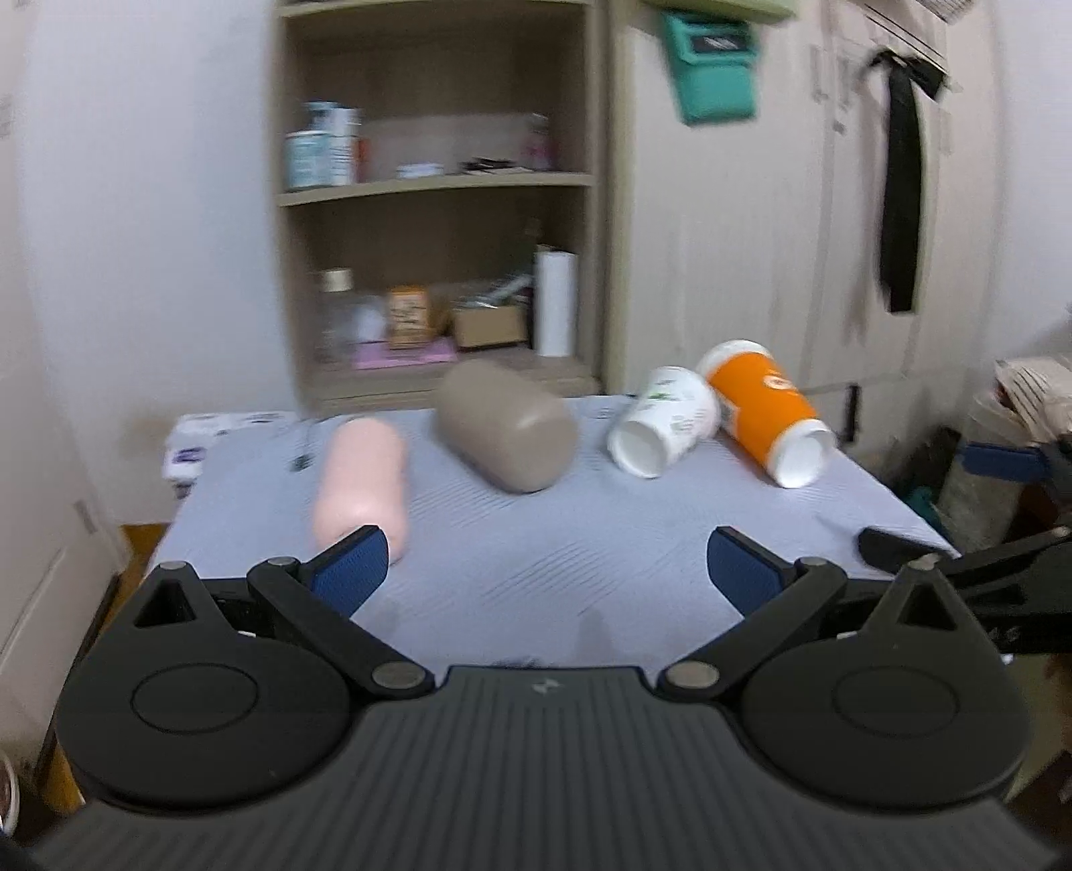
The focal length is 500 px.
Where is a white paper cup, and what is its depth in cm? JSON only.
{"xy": [675, 413], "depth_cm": 38.5}
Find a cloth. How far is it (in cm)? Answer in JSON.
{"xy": [589, 569], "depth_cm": 30.3}
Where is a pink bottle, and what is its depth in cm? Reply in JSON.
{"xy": [362, 482], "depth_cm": 28.5}
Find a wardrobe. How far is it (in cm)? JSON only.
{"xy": [746, 231], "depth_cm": 72.0}
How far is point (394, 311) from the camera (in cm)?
91.2
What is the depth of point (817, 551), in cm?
30.6
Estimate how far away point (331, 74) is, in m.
0.747
